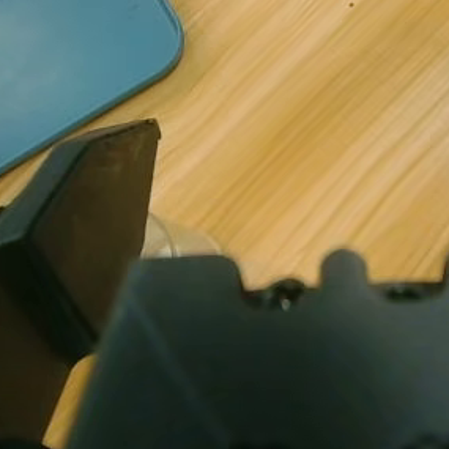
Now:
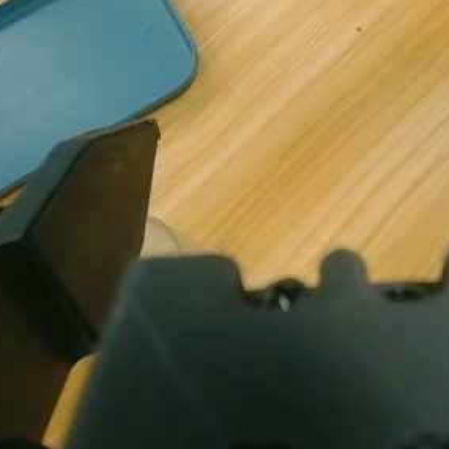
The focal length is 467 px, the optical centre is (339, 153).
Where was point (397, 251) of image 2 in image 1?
[393, 234]
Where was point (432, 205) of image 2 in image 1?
[427, 187]
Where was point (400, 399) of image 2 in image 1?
on the gripper
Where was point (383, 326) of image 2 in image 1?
on the gripper
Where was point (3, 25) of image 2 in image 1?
out of view
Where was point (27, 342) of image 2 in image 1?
on the gripper
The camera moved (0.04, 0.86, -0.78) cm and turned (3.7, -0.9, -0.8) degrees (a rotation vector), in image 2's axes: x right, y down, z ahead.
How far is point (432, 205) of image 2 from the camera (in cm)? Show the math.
Same point in image 1: (427, 187)
Lens distortion: small
Corrected for the turn = (427, 187) rotated by (-3.7, 0.9, 0.8) degrees = (435, 219)
Shift in y = 219 − 205 = 14 px
Pixels from centre = 219 − 153 = 66 px
Depth = (focal length × move down − pixels from centre × move ahead) / shift = (467 × 0.86 − 66 × (-0.78)) / 14 = (401.62 − (-51.48)) / 14 = 453.1 / 14 = 32.4 cm
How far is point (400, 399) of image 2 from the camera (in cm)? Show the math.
Same point in image 1: it moves with the camera, so can't triangulate
Depth by eye ≈ 4.4 cm
